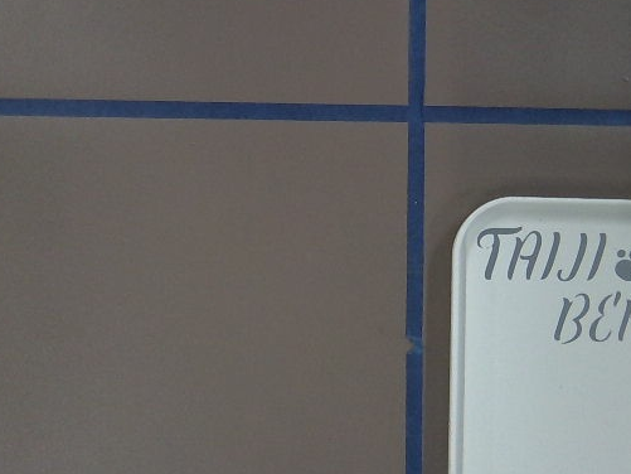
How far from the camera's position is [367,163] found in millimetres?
347

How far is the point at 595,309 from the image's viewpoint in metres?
0.352

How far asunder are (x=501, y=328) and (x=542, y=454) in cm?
7.9

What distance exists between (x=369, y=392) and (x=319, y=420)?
3.4 cm

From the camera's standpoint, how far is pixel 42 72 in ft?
1.103

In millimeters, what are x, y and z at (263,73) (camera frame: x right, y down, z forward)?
(-30, -95, 343)

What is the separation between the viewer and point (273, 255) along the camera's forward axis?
34.3cm

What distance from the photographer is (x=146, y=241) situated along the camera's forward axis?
339 millimetres

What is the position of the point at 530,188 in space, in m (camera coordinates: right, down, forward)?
(0.128, -0.029, 0.352)

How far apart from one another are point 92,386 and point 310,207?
0.164m

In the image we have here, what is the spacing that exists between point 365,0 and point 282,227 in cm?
14.2

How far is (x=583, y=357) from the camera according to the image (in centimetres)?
35.1

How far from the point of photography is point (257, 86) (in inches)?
13.51

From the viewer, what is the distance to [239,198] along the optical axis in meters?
0.342

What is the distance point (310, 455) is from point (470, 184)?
7.32 inches

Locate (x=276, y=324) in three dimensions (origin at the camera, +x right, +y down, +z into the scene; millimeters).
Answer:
(-23, 51, 343)

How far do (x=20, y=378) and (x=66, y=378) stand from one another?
0.026 meters

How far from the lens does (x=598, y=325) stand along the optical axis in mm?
352
